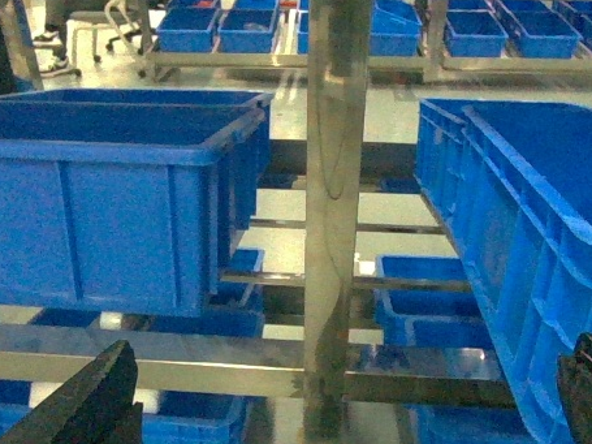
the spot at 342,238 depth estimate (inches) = 15
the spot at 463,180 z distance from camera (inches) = 25
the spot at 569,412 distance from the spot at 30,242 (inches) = 20
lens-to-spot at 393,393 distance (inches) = 18
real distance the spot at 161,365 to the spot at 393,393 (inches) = 8
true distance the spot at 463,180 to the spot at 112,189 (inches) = 16
